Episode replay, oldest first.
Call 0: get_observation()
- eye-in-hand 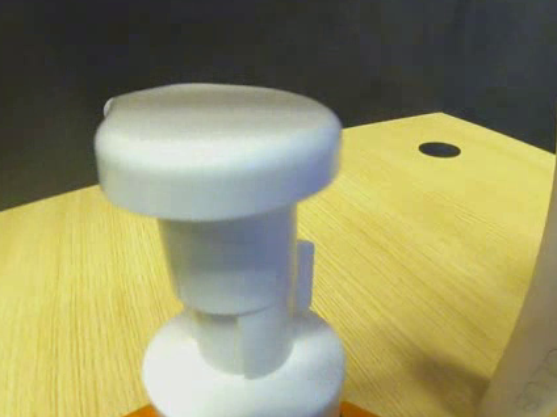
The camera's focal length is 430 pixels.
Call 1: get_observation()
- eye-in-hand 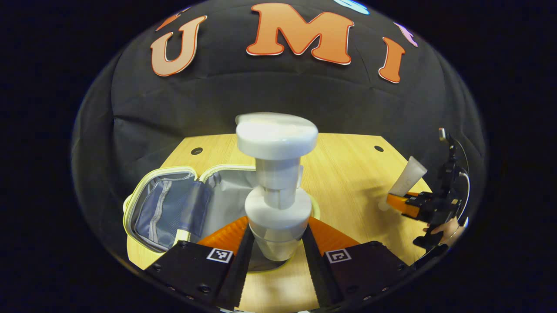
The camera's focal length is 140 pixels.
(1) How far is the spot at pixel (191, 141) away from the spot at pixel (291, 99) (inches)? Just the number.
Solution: 21.2
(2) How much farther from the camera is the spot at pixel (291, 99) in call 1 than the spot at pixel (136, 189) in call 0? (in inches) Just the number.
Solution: 17.7
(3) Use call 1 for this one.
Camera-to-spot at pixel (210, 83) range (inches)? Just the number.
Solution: 16.7
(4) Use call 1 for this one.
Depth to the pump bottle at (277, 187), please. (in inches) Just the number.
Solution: 3.1
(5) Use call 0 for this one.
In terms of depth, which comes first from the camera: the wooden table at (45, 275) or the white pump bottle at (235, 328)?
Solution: white pump bottle
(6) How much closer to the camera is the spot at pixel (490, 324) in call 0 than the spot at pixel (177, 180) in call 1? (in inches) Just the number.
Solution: 4.3
